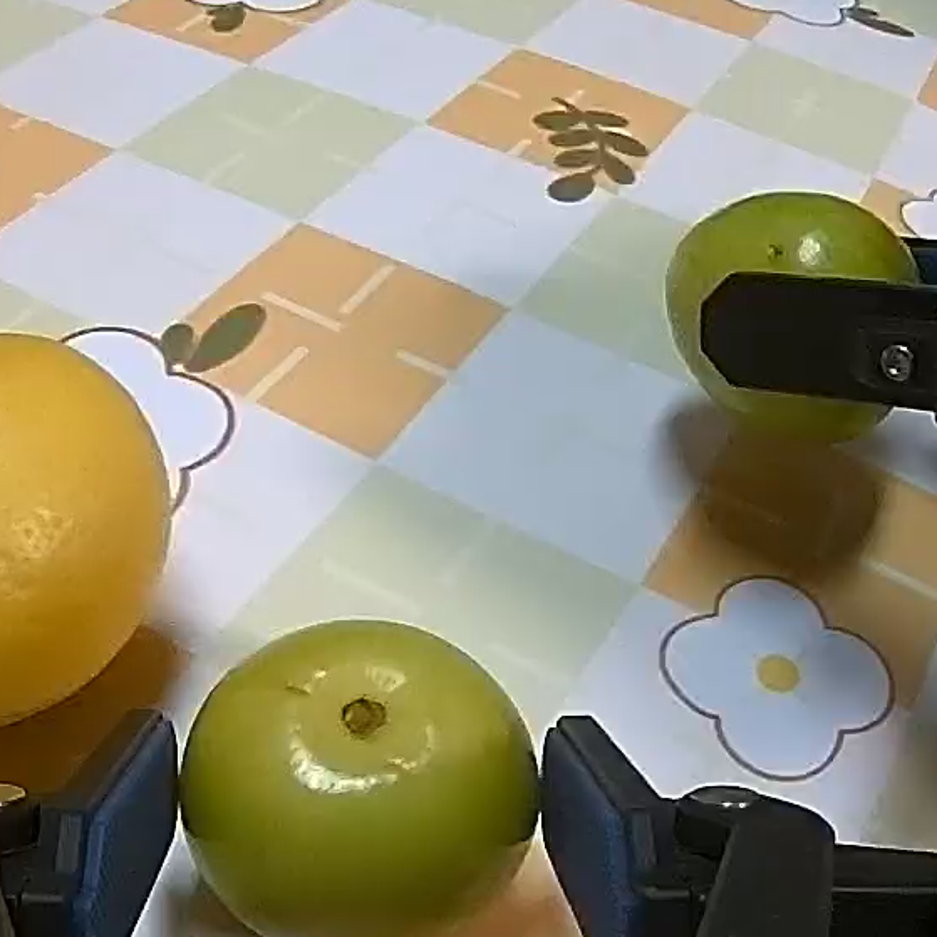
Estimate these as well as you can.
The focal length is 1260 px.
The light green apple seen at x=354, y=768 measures 4 cm across.
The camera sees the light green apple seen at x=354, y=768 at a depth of 14 cm.
